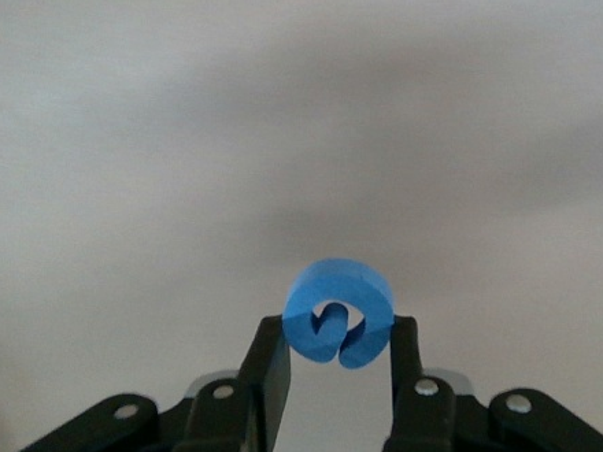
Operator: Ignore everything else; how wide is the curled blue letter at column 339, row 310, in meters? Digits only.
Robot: 0.030
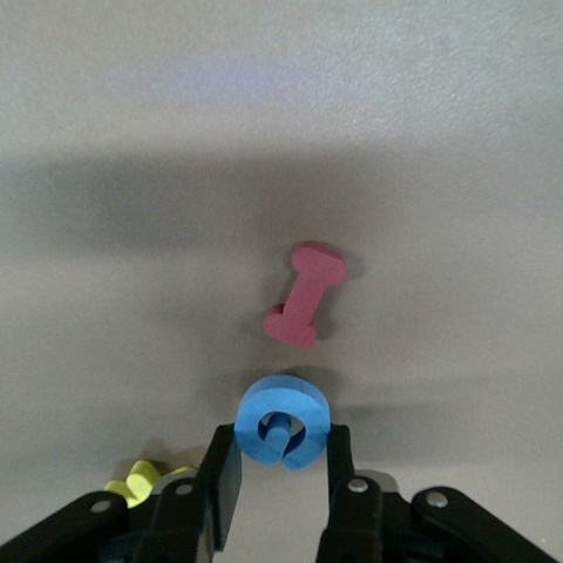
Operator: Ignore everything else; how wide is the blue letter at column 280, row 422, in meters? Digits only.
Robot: 0.031
